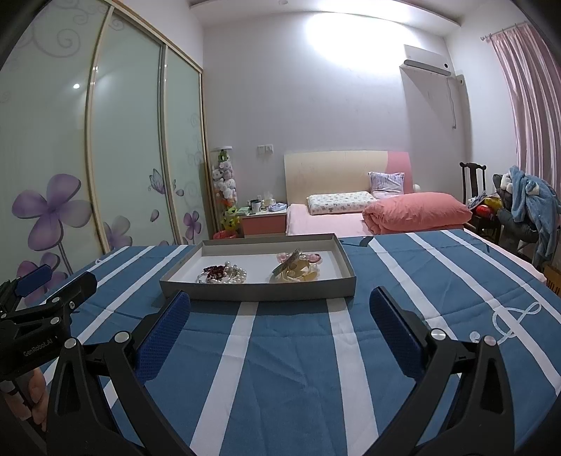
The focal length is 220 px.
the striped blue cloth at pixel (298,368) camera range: 19 centimetres
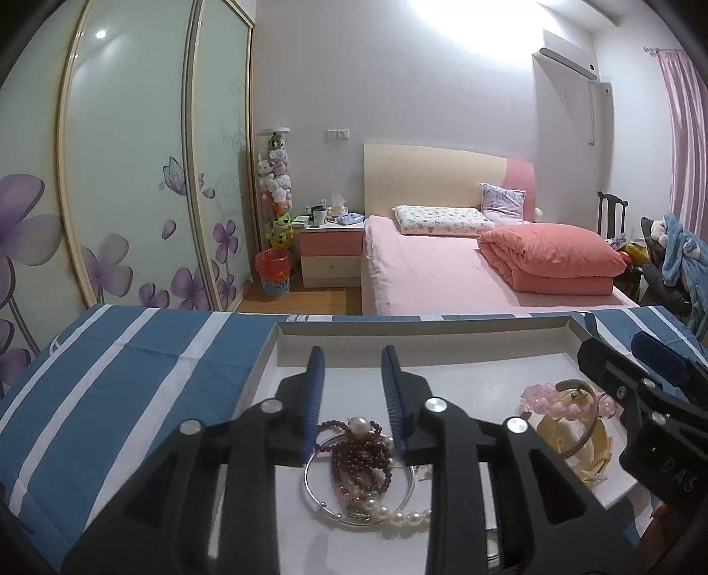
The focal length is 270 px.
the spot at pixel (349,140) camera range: 184 centimetres
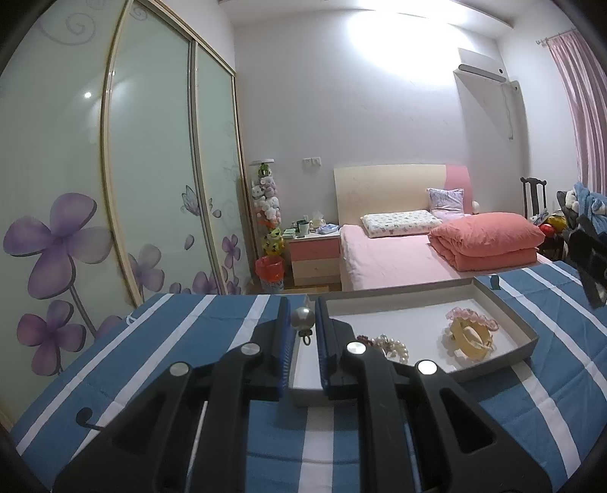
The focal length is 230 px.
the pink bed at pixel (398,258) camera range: 136 centimetres
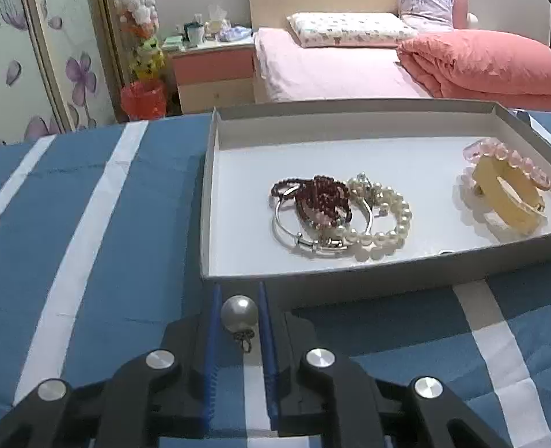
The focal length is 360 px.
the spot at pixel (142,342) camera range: 18 centimetres
